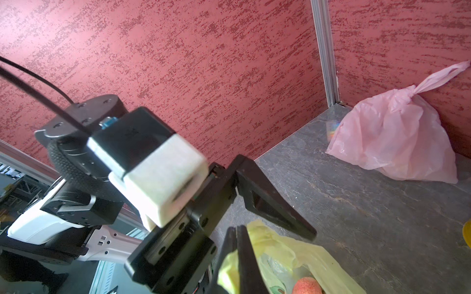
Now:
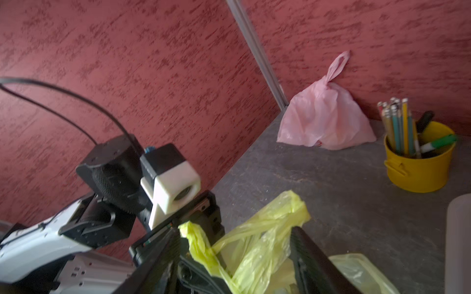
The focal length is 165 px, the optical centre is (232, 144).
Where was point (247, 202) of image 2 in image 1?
hidden
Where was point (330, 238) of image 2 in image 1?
[364, 278]
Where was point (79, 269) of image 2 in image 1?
[105, 238]
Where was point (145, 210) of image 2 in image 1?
moved
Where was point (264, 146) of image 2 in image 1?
[301, 145]
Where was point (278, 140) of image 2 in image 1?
[328, 152]
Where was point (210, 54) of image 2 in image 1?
[266, 26]
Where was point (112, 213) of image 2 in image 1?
moved
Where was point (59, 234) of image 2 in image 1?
moved
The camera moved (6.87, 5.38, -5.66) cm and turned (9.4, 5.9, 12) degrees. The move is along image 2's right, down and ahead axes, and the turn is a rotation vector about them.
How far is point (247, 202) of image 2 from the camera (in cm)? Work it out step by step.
Match in image 1: hidden, so can't triangulate
Depth by eye: about 59.9 cm
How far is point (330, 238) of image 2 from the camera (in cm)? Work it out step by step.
Match in image 1: (364, 278)
Lens distortion: small, but non-square pixels can throw off triangulation
Depth by eye: about 40.0 cm
